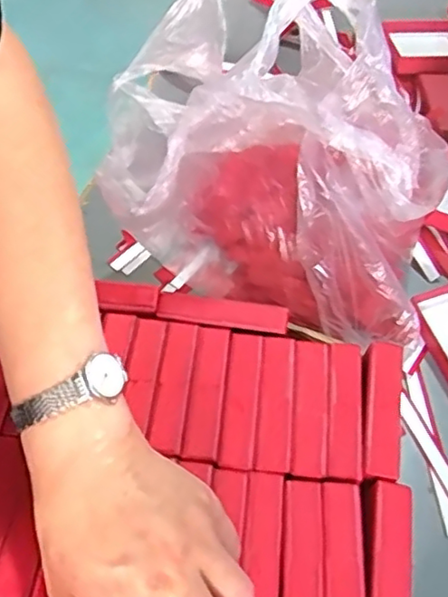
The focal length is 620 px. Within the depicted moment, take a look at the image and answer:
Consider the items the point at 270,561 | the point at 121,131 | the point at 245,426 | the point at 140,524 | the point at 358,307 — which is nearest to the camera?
the point at 140,524

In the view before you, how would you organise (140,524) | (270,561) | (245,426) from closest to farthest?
(140,524)
(270,561)
(245,426)

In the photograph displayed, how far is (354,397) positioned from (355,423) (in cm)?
1.8

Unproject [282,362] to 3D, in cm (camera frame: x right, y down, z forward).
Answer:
(3.9, 4.3, 40.7)

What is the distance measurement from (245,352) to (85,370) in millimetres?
133

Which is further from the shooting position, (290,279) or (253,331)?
(290,279)

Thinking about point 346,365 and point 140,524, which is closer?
point 140,524

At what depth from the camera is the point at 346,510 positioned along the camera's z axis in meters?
0.358

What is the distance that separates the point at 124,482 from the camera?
303 millimetres

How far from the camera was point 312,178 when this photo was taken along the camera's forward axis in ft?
1.345

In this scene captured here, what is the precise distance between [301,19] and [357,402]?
24.6cm

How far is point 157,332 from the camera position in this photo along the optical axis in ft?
1.378

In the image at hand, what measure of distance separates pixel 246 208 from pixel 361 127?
0.138m

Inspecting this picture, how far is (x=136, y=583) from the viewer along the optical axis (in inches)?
10.98

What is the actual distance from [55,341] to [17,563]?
0.132 m

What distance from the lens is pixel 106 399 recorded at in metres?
0.311

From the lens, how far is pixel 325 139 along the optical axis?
37.2cm

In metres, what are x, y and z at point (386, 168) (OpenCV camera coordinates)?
(0.105, -0.085, 0.395)

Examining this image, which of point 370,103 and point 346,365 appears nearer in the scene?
point 370,103

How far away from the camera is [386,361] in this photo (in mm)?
404

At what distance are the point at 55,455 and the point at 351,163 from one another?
25.0cm

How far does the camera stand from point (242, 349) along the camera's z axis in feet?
1.356

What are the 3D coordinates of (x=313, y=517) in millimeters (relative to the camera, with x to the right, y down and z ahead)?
(52, 127, 356)
